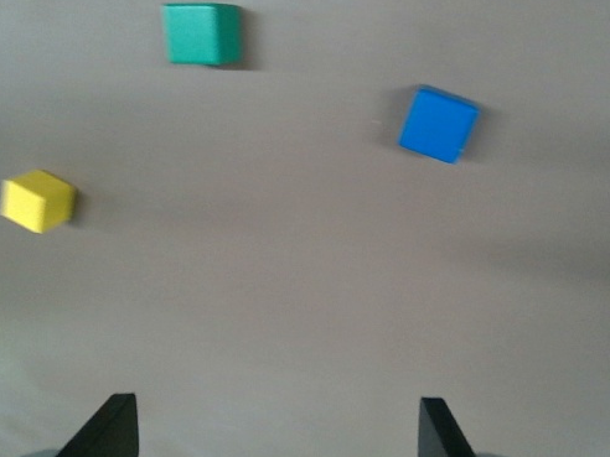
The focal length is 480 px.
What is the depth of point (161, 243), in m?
0.569
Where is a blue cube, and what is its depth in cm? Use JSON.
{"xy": [440, 119], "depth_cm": 39.0}
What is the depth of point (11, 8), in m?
0.505
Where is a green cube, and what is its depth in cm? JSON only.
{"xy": [203, 30], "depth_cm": 40.6}
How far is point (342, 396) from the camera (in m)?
0.585
